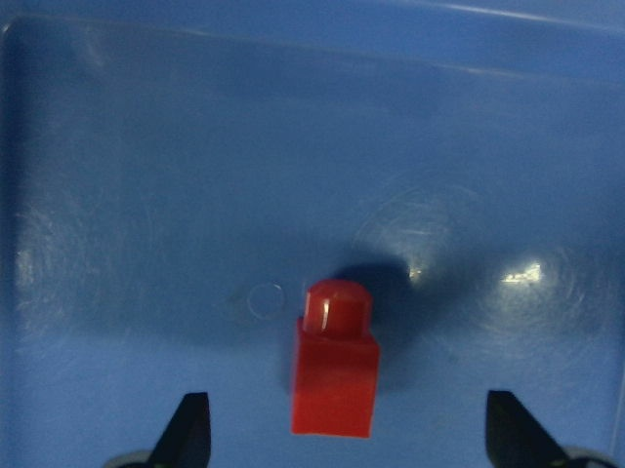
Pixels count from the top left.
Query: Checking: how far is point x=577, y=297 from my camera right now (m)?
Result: 0.207 m
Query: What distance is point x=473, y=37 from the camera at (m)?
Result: 0.180 m
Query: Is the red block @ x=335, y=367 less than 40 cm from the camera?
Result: yes
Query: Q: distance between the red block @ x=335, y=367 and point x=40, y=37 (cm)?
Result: 17.1 cm
